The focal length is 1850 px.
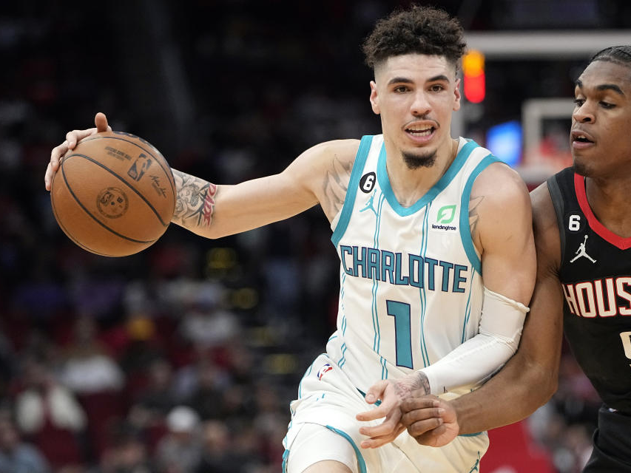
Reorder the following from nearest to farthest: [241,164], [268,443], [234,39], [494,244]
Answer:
[494,244], [268,443], [241,164], [234,39]

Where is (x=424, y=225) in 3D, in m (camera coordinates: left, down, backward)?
(-0.42, -0.04, -7.08)

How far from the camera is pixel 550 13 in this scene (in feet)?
53.4

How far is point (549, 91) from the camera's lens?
1886cm

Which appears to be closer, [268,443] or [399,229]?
[399,229]

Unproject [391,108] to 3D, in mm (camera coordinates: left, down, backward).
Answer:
(-289, -487, -7006)

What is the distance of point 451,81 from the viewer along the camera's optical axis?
23.3 feet

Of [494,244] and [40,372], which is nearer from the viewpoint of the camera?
[494,244]

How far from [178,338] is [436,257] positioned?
52.0ft

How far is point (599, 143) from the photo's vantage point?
6942mm

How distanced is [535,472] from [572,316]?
548 centimetres

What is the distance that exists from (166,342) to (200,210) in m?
14.7

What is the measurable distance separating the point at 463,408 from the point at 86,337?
1516 centimetres

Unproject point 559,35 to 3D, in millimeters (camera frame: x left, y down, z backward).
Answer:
(-2145, -1771, -16204)

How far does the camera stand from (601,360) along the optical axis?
7.40 meters

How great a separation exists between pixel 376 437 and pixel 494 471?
23.2ft

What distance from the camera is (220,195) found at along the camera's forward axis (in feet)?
26.4

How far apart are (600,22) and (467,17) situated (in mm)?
1541

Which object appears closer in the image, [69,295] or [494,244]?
[494,244]

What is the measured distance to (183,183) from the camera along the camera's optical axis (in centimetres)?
812

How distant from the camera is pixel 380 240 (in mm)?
7190

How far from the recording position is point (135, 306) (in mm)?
23282

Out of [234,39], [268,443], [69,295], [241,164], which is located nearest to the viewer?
[268,443]
